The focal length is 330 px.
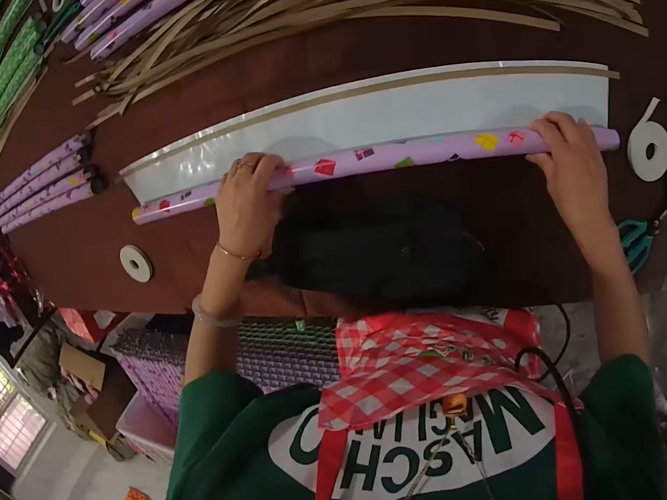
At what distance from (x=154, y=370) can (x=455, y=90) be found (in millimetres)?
1481

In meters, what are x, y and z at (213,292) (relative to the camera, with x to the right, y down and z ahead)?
(-0.137, 0.047, 0.353)

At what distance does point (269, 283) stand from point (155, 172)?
259 mm

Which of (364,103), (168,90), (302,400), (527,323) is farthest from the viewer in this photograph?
(527,323)

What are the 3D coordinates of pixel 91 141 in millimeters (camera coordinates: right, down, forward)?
(-432, -201, 444)

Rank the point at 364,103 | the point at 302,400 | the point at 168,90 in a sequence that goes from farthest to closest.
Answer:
1. the point at 168,90
2. the point at 364,103
3. the point at 302,400

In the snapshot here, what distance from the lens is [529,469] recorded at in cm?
14.6

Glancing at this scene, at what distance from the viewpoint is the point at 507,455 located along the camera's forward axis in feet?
0.533

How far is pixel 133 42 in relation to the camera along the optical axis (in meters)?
0.326

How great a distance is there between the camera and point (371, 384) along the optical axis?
0.896 feet

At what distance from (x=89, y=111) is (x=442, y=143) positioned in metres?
0.562

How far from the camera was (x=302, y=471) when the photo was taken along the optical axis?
0.634ft

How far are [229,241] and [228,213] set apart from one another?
3.1 cm

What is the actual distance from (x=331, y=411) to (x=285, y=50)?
376 millimetres

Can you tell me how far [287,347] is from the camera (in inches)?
40.72

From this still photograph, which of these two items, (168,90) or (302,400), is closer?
(302,400)

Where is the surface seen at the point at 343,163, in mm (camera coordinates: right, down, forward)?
(12, -98, 362)

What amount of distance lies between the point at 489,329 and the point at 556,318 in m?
1.251

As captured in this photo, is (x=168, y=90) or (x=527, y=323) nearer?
(x=168, y=90)

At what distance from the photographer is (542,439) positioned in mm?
166

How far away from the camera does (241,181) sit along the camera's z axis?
34.9 cm

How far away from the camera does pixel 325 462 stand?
0.192 metres

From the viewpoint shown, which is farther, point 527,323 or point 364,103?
point 527,323
